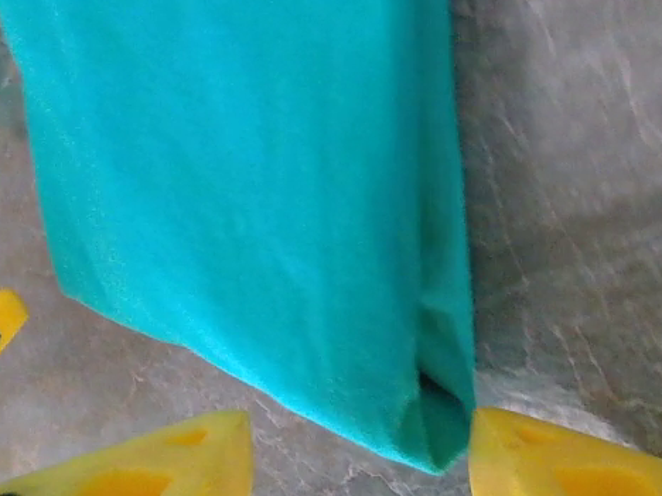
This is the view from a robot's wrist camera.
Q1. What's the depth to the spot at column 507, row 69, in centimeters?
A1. It's roughly 9.1 cm from the lens.

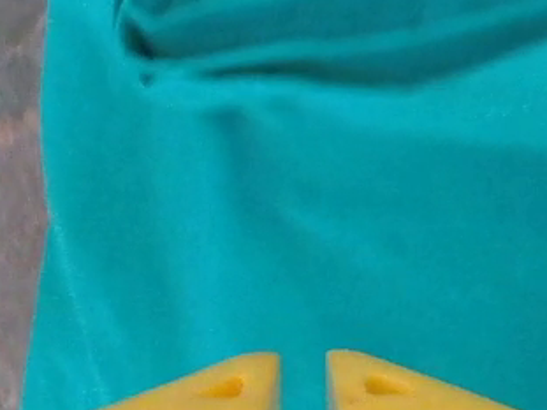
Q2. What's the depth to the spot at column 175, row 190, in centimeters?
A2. It's roughly 17.8 cm from the lens.

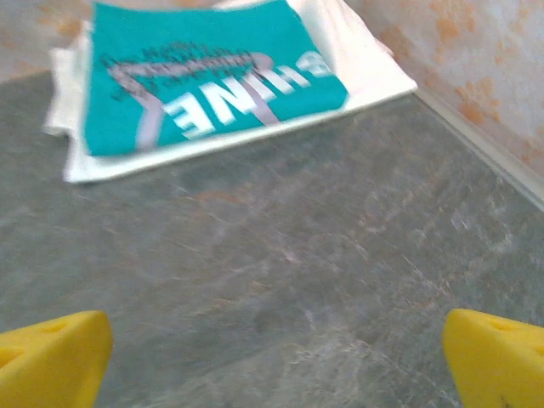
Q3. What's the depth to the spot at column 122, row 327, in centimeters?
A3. It's roughly 19.0 cm from the lens.

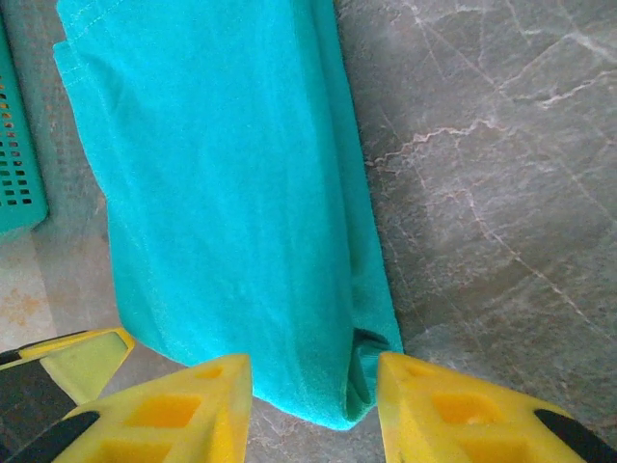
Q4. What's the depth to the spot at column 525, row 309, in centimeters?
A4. It's roughly 8.3 cm from the lens.

